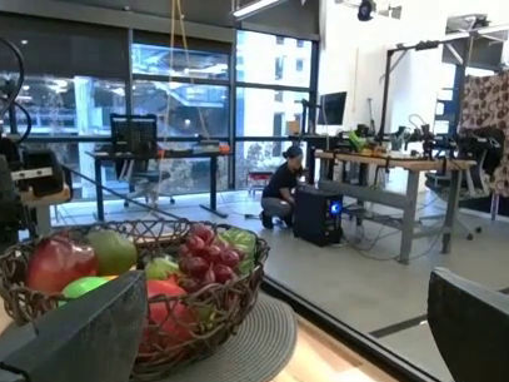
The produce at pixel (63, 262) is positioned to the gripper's left.
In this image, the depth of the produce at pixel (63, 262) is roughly 0.456 metres.
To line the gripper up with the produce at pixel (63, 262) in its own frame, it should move 0.228 metres to the left and 0.147 metres down.
